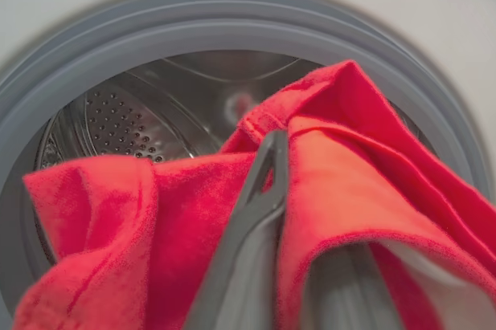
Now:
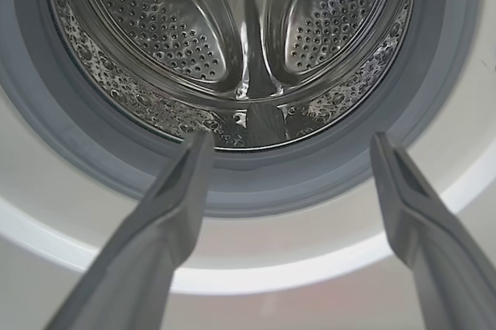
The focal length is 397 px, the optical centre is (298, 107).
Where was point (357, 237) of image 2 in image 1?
out of view
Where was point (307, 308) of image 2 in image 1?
out of view
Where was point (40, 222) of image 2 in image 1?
out of view
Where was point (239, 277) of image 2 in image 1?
out of view
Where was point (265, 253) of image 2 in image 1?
out of view
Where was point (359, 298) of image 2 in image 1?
out of view
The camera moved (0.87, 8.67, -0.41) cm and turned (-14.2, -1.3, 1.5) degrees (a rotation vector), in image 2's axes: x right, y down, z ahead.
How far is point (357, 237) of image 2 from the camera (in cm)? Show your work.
In image 1: out of view, so can't triangulate
Estimated depth ~ 35.6 cm
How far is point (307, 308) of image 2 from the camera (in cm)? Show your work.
In image 1: out of view, so can't triangulate
Estimated depth ~ 40.2 cm
